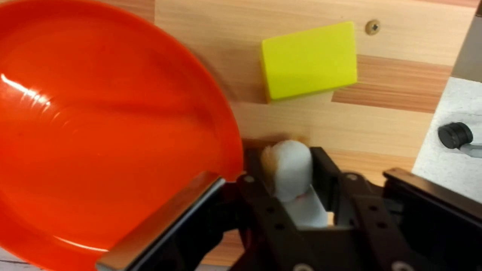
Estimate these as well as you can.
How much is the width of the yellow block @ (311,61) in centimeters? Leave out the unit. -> 3.0
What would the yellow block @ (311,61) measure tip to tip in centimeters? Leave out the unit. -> 4.3
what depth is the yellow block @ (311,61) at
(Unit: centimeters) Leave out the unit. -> 12.7
